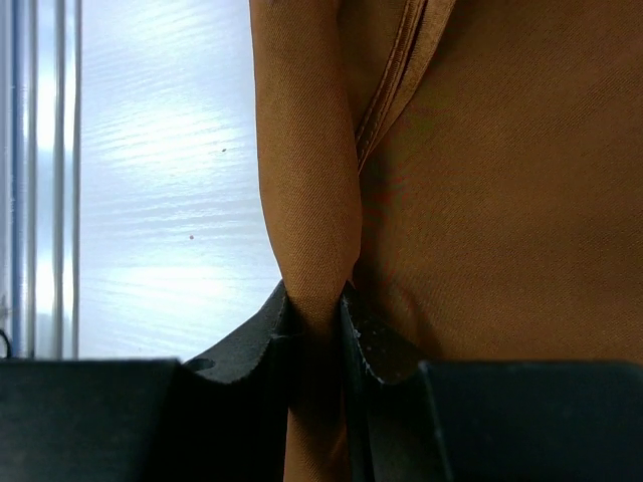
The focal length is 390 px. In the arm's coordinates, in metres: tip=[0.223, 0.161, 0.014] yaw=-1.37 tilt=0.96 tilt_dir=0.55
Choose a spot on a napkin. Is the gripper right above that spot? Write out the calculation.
Napkin: at (306, 192)
Spot straight below the gripper: (325, 293)
Gap right in the picture ~ 0.010 m (measured in the arm's xy plane; from this camera angle, the point appears left of the landing spot)
Gap up in the picture ~ 0.036 m
Picture right, in the arm's axes = (cos(yaw), sin(yaw)) = (cos(-1.37), sin(-1.37)) = (0.199, -0.980)
Picture up, in the arm's axes = (-sin(yaw), cos(yaw)) = (0.980, 0.199)
Move = gap right * picture right + gap up * picture up = 0.010 * (0.199, -0.980) + 0.036 * (0.980, 0.199) = (0.037, -0.003) m
Goal = tip + move = (0.223, 0.161) + (0.037, -0.003) = (0.260, 0.158) m
Length of the move = sqrt(0.037**2 + (-0.003)**2) = 0.037 m
Lined up (within 0.02 m)? 0.037 >= 0.02, so no
